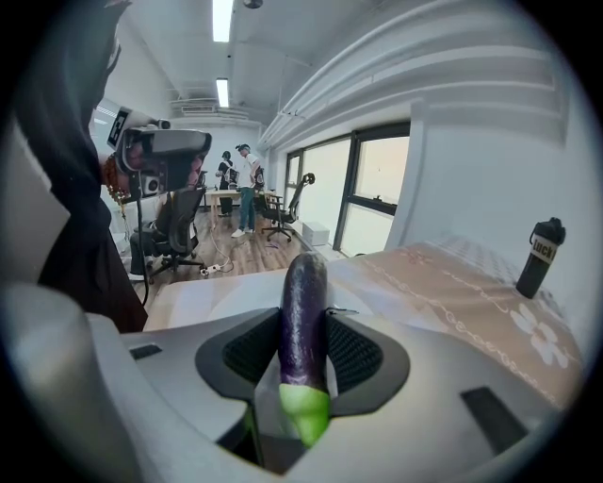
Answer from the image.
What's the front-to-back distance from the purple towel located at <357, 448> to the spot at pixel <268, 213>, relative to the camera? Purple towel not found.
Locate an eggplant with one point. <303, 284>
